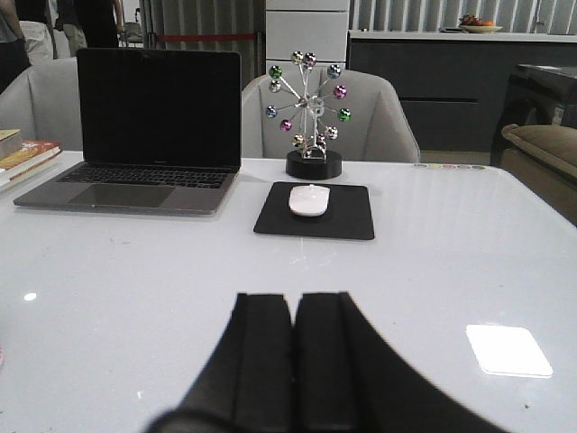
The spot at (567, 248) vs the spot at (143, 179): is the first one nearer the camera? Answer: yes
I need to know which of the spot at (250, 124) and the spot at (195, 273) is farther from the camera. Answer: the spot at (250, 124)
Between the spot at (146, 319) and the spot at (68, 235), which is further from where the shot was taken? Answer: the spot at (68, 235)
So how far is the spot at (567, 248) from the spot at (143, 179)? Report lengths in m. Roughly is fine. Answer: about 0.64 metres
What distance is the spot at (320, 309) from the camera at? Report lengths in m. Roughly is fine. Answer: about 0.11 metres
